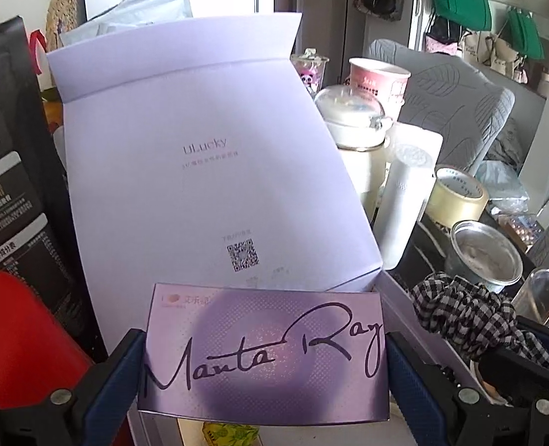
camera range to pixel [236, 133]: 23.9 cm
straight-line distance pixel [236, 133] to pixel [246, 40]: 9.8 cm
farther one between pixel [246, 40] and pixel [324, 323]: pixel [246, 40]
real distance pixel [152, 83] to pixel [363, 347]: 25.6 cm
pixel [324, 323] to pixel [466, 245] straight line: 30.3 cm
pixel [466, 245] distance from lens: 31.8 cm
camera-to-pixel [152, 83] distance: 23.4 cm
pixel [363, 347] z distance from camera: 9.9 cm
